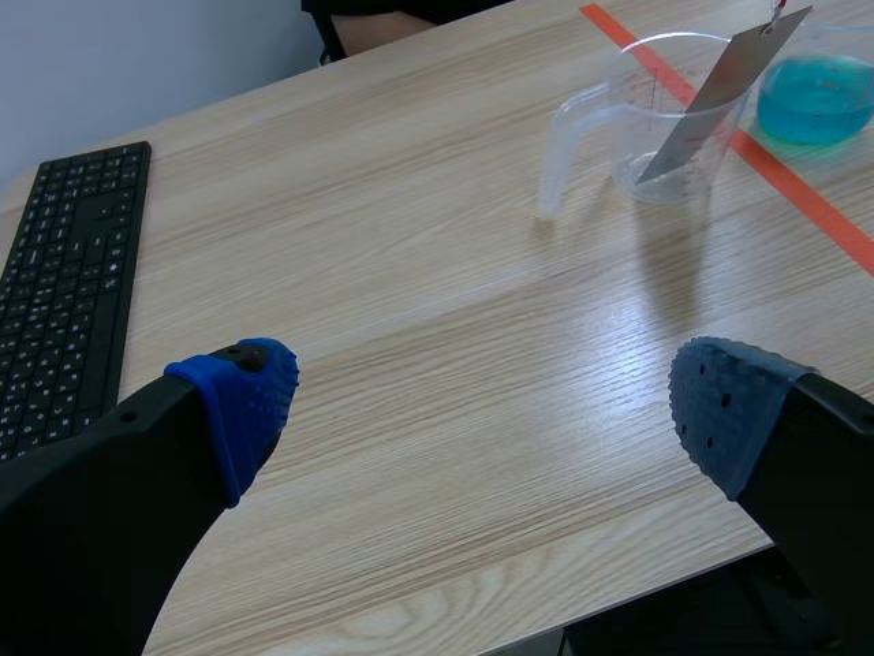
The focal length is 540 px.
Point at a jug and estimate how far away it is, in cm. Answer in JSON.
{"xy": [657, 75], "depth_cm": 38.6}
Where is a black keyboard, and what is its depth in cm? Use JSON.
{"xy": [68, 274], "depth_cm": 46.1}
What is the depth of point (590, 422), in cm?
31.7
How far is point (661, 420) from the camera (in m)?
0.309
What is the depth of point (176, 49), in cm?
72.8
